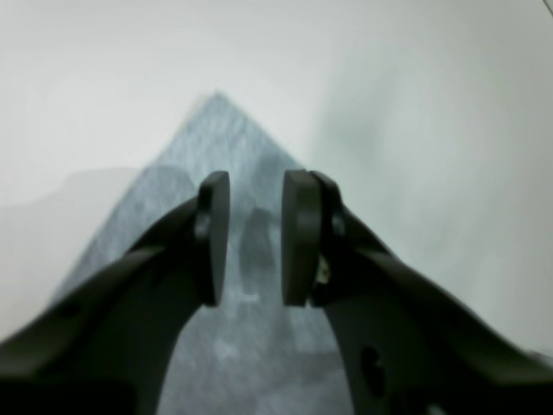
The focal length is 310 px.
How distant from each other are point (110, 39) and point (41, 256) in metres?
0.13

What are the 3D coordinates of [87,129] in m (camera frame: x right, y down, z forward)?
(-0.111, -0.046, 0.181)

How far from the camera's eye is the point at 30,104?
169 millimetres

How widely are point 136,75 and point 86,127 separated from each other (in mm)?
44

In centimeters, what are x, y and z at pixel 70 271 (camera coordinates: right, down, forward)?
(-11.9, 3.7, 17.6)

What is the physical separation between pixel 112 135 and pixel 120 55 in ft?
0.16

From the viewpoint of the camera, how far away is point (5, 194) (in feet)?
0.54

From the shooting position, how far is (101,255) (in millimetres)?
182

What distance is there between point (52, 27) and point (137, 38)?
0.04 metres

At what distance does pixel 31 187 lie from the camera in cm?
16.9

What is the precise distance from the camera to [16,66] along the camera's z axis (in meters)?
0.17

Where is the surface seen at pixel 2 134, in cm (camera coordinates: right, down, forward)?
(-14.8, -4.0, 16.3)

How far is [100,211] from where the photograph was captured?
0.18 metres

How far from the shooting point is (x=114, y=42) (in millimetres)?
186

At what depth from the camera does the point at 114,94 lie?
7.36 inches

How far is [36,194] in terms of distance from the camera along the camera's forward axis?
170mm
